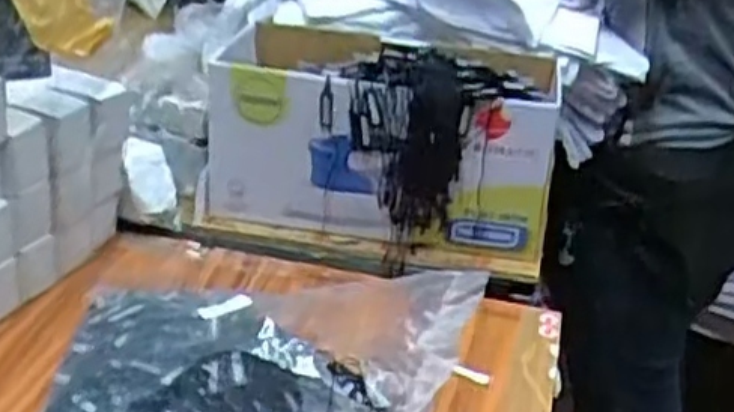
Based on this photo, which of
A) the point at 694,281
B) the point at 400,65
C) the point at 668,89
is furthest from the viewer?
the point at 694,281

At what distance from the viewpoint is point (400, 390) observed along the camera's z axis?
2.206 ft

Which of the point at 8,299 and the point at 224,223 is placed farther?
the point at 224,223

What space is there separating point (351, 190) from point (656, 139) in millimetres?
405

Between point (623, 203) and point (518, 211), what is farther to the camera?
point (623, 203)

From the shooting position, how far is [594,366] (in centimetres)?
119.4

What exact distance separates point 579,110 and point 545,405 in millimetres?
414

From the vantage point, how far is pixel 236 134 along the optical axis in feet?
2.720

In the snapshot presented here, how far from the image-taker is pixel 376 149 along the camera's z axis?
808mm

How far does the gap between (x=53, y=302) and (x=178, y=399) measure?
183 mm

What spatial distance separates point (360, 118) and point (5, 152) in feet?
0.838

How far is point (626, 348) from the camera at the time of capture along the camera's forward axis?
1184mm

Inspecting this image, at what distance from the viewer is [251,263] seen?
0.826 m

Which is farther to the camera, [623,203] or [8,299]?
[623,203]

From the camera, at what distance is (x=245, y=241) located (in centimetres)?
85.7

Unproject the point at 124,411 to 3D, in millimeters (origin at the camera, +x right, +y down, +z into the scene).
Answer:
(-139, 118, 594)

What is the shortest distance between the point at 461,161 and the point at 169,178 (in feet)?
0.773

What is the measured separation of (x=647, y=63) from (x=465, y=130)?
1.064ft

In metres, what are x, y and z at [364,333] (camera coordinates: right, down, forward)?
(-0.001, 0.086, 0.697)

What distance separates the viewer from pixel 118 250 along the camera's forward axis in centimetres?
80.4

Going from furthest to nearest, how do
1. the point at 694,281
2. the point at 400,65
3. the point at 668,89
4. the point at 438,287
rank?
the point at 694,281, the point at 668,89, the point at 400,65, the point at 438,287

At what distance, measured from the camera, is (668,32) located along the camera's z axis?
1004 millimetres

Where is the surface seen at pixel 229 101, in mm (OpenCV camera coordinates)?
(-108, -82, 818)
